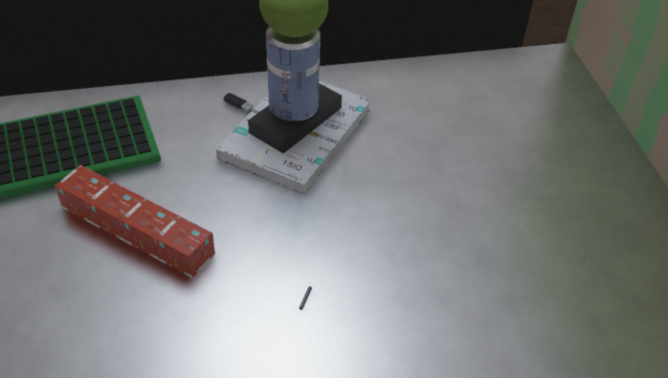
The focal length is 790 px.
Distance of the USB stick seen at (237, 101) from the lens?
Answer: 43.9 inches
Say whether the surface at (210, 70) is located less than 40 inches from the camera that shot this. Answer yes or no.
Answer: no
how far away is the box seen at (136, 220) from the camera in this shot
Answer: 36.1 inches
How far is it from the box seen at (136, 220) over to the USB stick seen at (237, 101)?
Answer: 10.7 inches
